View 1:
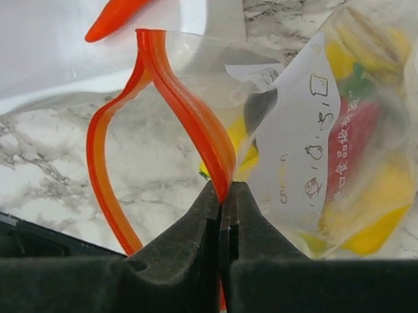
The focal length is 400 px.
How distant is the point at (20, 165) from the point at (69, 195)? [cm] 10.3 cm
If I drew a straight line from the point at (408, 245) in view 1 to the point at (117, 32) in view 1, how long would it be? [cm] 38.8 cm
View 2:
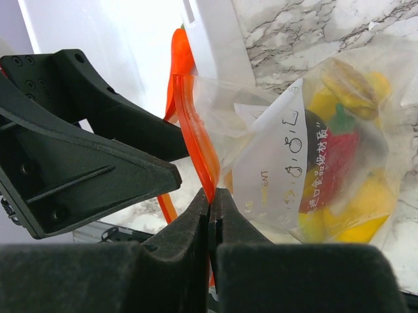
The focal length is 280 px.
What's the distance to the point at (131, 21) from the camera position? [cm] 52.3 cm
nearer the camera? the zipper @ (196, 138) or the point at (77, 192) the zipper @ (196, 138)
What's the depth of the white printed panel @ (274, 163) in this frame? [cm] 15.2 cm
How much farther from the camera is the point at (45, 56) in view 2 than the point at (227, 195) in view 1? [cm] 7.5 cm
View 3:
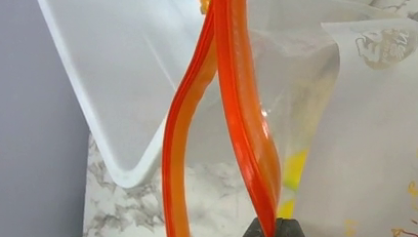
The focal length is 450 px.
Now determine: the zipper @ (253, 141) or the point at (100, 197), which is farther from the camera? the point at (100, 197)
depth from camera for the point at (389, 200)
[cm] 16.6 cm
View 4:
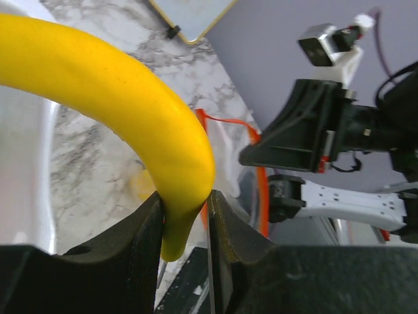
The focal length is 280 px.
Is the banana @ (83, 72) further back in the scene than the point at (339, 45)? no
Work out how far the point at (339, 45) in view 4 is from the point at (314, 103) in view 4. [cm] 6.8 cm
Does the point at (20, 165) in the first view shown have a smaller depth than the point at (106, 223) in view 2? yes
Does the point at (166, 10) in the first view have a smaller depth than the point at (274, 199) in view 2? no
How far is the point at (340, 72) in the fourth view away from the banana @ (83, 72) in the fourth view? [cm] 29.2 cm
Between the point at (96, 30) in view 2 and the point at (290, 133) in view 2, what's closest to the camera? the point at (290, 133) in view 2
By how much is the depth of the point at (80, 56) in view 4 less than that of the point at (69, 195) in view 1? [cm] 45.9 cm
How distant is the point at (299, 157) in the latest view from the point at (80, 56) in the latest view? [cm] 27.6 cm
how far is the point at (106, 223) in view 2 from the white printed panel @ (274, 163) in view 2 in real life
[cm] 65.3 cm
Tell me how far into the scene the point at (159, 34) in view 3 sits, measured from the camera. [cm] 61.2 cm
